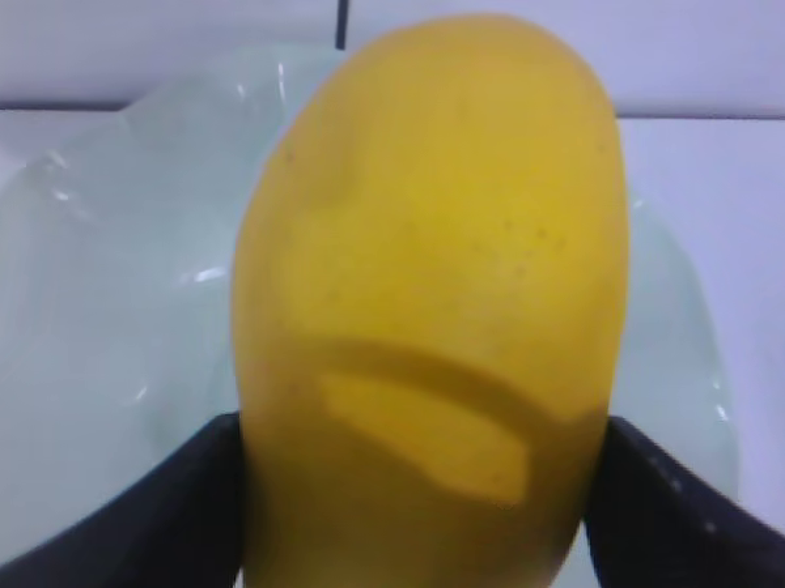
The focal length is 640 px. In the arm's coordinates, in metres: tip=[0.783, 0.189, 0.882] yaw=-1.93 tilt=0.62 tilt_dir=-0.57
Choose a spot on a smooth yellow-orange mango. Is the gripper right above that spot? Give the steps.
Smooth yellow-orange mango: at (423, 312)
Where the gripper would land: (415, 459)
Offset right in the picture ≈ -0.006 m
Offset up in the picture ≈ 0.019 m
Picture right, in the arm's axes = (cos(yaw), sin(yaw)) = (cos(-1.93), sin(-1.93)) = (-0.352, -0.936)
Picture up, in the arm's axes = (-sin(yaw), cos(yaw)) = (0.936, -0.352)
Move = offset right × picture right + offset up × picture up = -0.006 × (-0.352, -0.936) + 0.019 × (0.936, -0.352) = (0.020, -0.001) m
Target = tip + move = (0.783, 0.189) + (0.020, -0.001) = (0.803, 0.188) m
Length of the move = √(0.020² + (-0.001)²) = 0.02002 m
Lined up (within 0.02 m)? 0.02002 ≥ 0.02, so no
